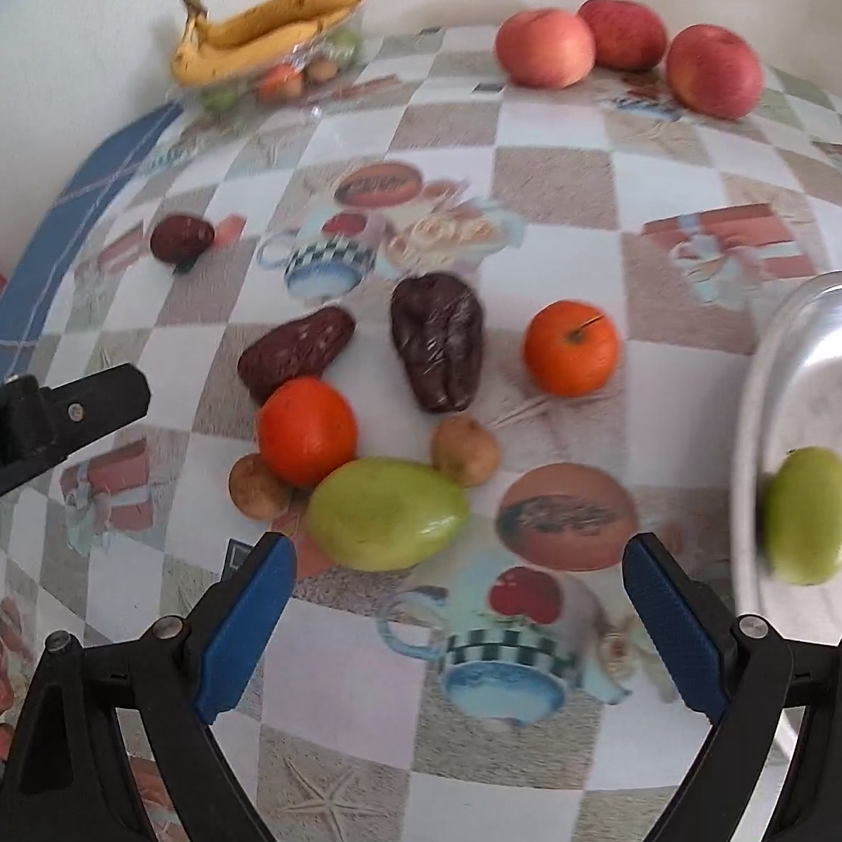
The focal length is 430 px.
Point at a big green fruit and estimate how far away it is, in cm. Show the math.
Position in the image: (378, 514)
Endpoints: (307, 514), (467, 514)
Span in pixels = 467 − 307 = 160 px
Actual span ≈ 5.1 cm
Depth = focal length × actual span / span in pixels = 430 × 5.1 / 160 = 13.7 cm
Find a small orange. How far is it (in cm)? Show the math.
Position in the image: (570, 339)
Endpoints: (567, 396), (576, 301)
Span in pixels = √((576 − 567)² + (396 − 301)²) = 95 px
Actual span ≈ 3.4 cm
Depth = focal length × actual span / span in pixels = 430 × 3.4 / 95 = 15.4 cm
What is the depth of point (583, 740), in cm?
12.1
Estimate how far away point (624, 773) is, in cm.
11.2
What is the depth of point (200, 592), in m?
0.157
